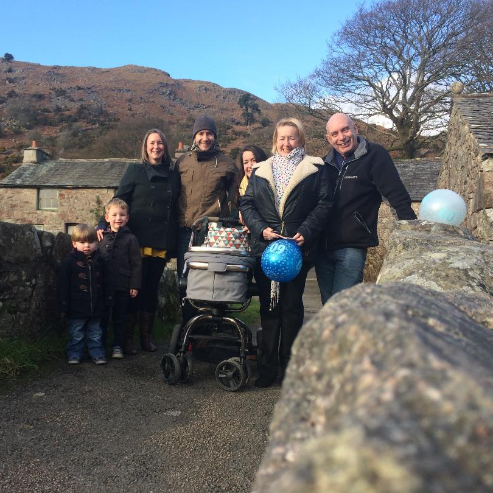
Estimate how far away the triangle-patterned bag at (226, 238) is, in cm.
418.0
